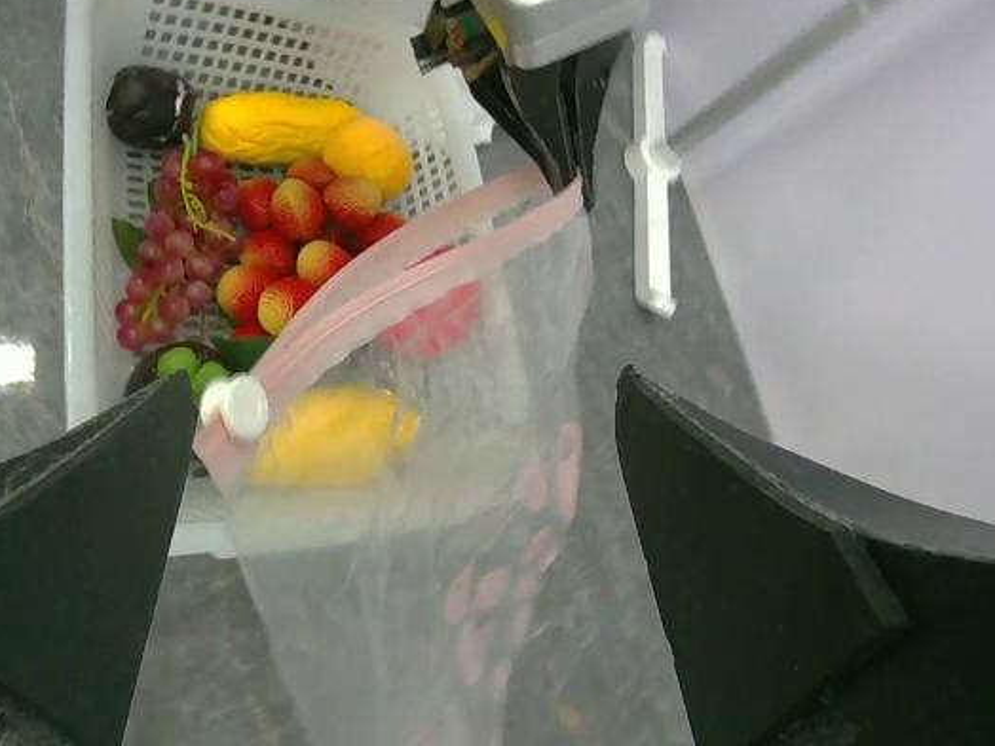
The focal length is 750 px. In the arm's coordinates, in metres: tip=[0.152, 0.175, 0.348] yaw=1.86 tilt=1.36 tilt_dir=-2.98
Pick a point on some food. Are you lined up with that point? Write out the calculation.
Food: at (255, 128)
Going straight down, the gripper lands at: (114, 564)
Error right in the picture: about 0.040 m
Error up in the picture: about 0.280 m
Picture right, in the arm's axes = (cos(yaw), sin(yaw)) = (cos(1.86), sin(1.86)) = (-0.285, 0.958)
Picture up, in the arm's axes = (-sin(yaw), cos(yaw)) = (-0.958, -0.285)
Move = error right * picture right + error up * picture up = 0.040 * (-0.285, 0.958) + 0.280 * (-0.958, -0.285) = (-0.280, -0.041) m
Target = tip + move = (0.152, 0.175) + (-0.280, -0.041) = (-0.128, 0.134) m
Length of the move = sqrt((-0.280)^2 + (-0.041)^2) = 0.283 m
Lined up (within 0.02 m)? 0.283 >= 0.02, so no
